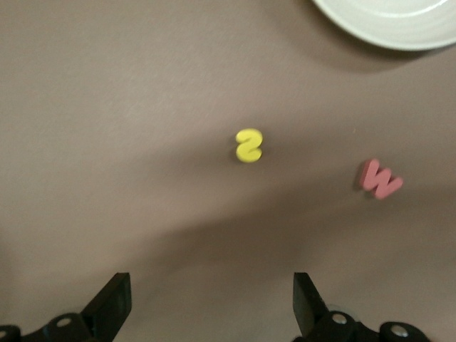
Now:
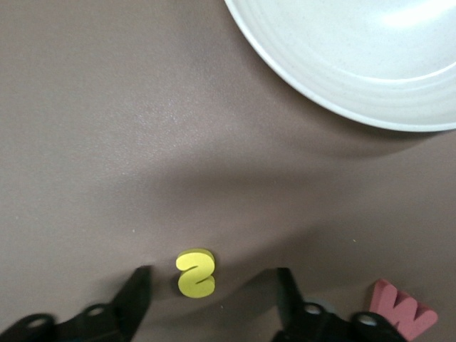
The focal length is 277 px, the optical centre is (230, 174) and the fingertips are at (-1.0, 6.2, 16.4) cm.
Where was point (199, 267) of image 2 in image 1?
[251, 140]
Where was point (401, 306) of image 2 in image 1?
[380, 175]
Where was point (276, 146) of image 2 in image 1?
[304, 60]
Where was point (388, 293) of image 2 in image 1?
[373, 165]
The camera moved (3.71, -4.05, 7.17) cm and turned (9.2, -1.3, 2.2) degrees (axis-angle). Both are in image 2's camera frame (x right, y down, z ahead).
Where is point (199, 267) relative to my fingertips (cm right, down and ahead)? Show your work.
In image 1: (251, 140)
Lens distortion: small
Without the rotation = (251, 140) rotated by (-9.2, 1.3, -2.2) degrees = (257, 184)
Disparity in y = 184 - 267 = -83 px
Pixels from centre = 184 - 174 = 10 px
Depth = (focal length * move down - pixels from centre * move ahead) / disparity = (277 * (-4.05) - 10 * 7.17) / (-83) = (-1121.85 - 71.7) / (-83) = -1193.55 / (-83) = 14.4 cm
Right of the camera = (x - centre x) * depth / focal length = (199 - 230) * 14.4 / 277 = -1.6 cm
Down from the camera = (y - centre y) * depth / focal length = (267 - 174) * 14.4 / 277 = 4.8 cm
Offset = (right, down, depth) - fingertips = (-1.6, 4.8, 14.4) - (-1.0, 6.2, 16.4) = (-0.6, -1.4, -2.0) cm
Would closing now pinch that exact spot? maybe
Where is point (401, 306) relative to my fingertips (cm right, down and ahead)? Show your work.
In image 1: (380, 175)
Lens distortion: small
Without the rotation = (380, 175) rotated by (-9.2, 1.3, -2.2) degrees = (391, 214)
Disparity in y = 214 - 306 = -92 px
Pixels from centre = 214 - 174 = 40 px
Depth = (focal length * move down - pixels from centre * move ahead) / disparity = (277 * (-4.05) - 40 * 7.17) / (-92) = (-1121.85 - 286.8) / (-92) = -1408.65 / (-92) = 15.3 cm
Right of the camera: about 9.6 cm
Down from the camera: about 7.4 cm
Offset = (right, down, depth) - fingertips = (9.6, 7.4, 15.3) - (-1.0, 6.2, 16.4) = (10.6, 1.2, -1.1) cm
Would closing now pinch that exact spot? no
